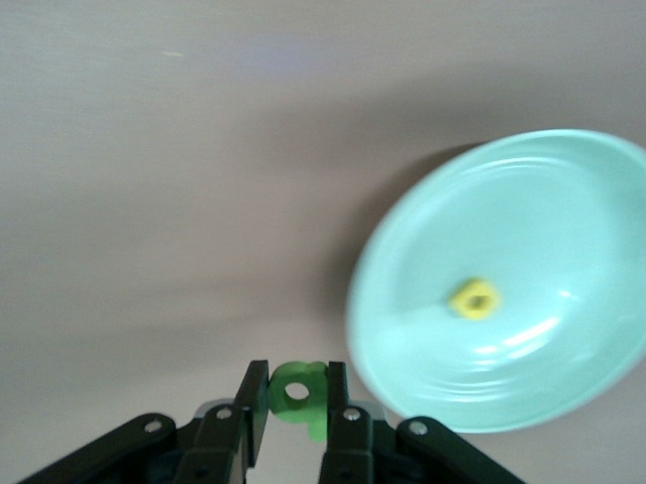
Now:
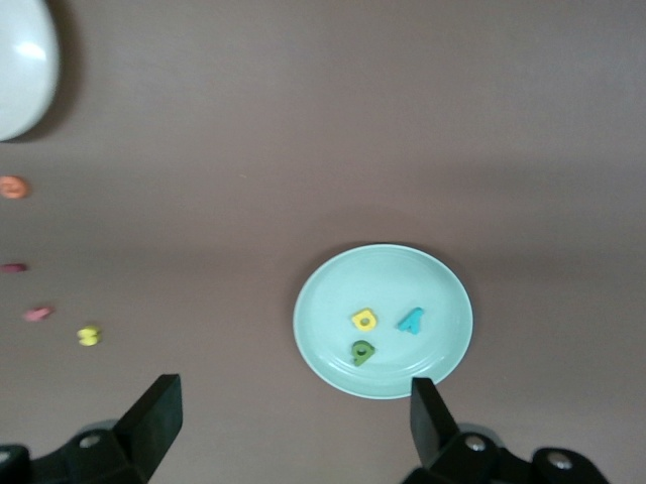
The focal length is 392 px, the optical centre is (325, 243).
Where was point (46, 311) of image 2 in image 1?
out of view
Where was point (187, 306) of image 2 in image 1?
[131, 361]
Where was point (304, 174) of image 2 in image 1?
[312, 23]
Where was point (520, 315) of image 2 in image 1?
out of view
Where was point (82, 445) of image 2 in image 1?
on the gripper
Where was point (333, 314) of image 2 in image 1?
[415, 303]
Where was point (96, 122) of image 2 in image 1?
out of view
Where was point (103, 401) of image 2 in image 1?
out of view
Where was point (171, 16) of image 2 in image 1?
out of view
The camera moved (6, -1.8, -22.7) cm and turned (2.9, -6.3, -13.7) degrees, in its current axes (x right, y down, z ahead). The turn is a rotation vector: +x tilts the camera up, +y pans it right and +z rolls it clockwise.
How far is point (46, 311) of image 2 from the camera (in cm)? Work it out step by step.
In image 1: out of view, so can't triangulate
Depth by eye ~ 49.3 cm
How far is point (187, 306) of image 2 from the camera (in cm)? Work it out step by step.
In image 1: (131, 361)
Lens distortion: small
With the camera's turn undone = (131, 361) rotated by (-2.9, 6.3, 13.7) degrees = (156, 333)
Disparity in x = 156 - 187 = -31 px
Pixels from centre = 156 - 325 = -169 px
Depth = (focal length * move right - pixels from centre * move ahead) / disparity = (392 * 6 - (-169) * (-22.7)) / (-31) = (2352 - 3836.3) / (-31) = -1484.3 / (-31) = 47.9 cm
